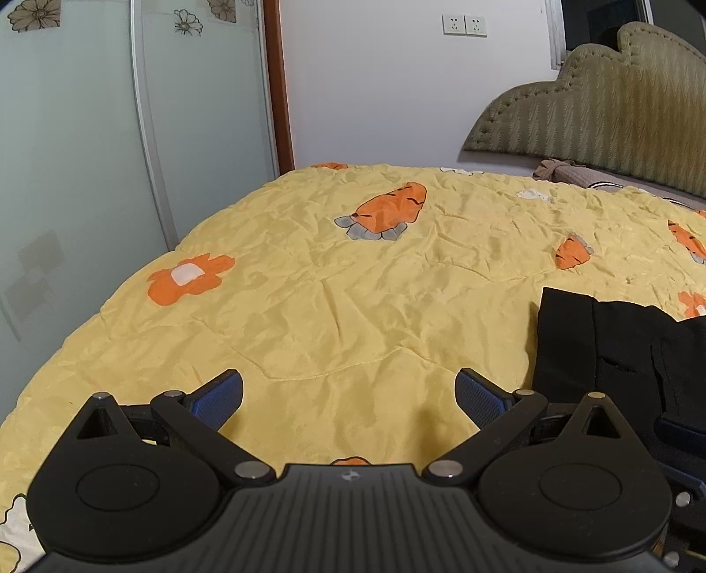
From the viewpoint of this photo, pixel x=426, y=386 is 0.19 meters away.
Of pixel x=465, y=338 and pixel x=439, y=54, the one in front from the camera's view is pixel x=465, y=338.
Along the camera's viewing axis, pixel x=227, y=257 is 0.34 meters out.
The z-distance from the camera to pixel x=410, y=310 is 0.26 meters.
